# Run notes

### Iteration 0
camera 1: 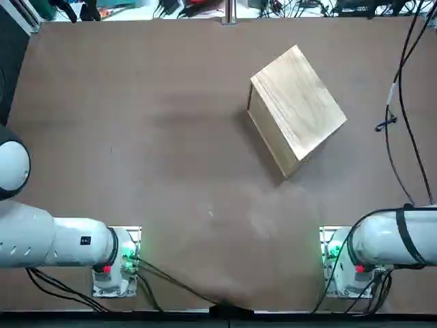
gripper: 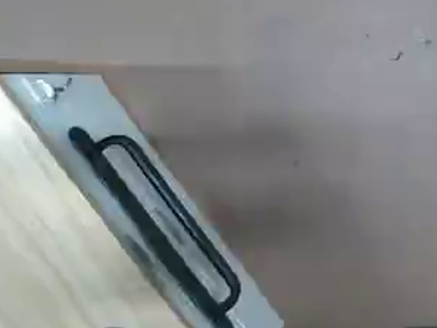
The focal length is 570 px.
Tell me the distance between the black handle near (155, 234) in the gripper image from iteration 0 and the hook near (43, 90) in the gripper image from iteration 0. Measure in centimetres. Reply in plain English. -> 13.8 cm
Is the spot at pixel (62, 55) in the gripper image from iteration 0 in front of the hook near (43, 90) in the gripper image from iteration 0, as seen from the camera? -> no

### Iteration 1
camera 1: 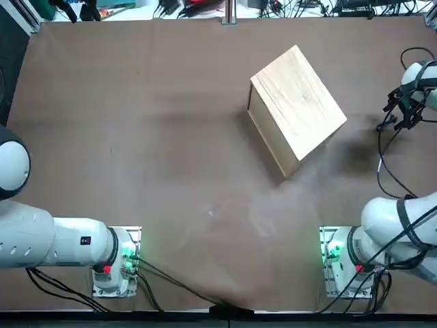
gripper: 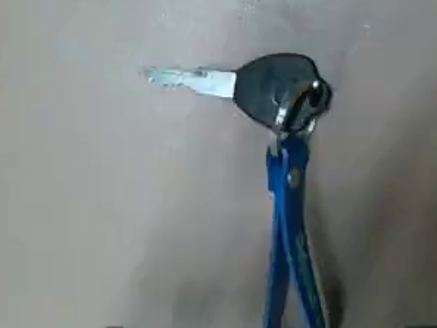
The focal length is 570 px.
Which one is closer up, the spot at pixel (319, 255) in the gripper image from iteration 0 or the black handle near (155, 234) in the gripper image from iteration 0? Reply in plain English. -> The black handle near (155, 234) in the gripper image from iteration 0 is nearer the lens.

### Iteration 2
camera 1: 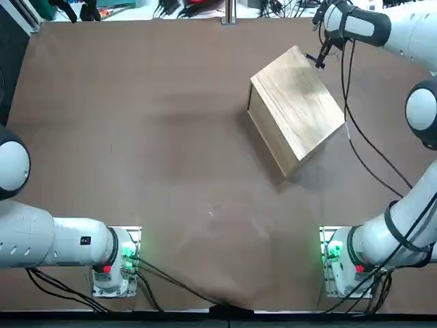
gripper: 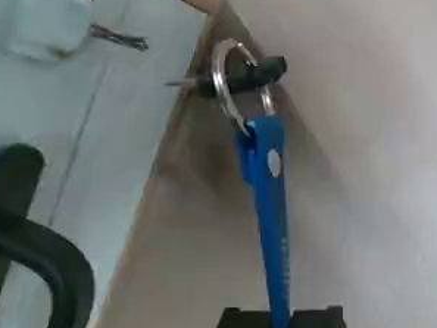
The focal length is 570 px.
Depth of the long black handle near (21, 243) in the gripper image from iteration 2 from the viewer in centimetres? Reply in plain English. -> The long black handle near (21, 243) in the gripper image from iteration 2 sits about 15.9 cm away.
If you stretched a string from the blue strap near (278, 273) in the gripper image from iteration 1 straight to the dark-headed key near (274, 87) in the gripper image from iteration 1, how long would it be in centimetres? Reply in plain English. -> About 7.0 cm.
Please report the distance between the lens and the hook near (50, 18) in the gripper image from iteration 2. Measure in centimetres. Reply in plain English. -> That's 14.7 cm.
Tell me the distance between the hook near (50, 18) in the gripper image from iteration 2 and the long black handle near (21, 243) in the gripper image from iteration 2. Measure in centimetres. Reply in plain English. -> Just about 5.8 cm.
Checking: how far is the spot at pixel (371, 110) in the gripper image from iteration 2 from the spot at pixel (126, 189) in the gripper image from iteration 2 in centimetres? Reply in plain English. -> My estimate is 12.8 cm.
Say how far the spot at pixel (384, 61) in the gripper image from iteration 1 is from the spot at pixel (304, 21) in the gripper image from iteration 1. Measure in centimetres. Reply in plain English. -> roughly 3.3 cm
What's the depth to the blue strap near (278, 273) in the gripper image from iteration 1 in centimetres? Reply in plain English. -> 21.6 cm from the camera.
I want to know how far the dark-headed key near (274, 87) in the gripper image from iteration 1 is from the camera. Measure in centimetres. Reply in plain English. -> I'd say 20.3 cm.
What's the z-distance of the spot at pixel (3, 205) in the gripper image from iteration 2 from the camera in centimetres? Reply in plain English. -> Looks like 16.3 cm.
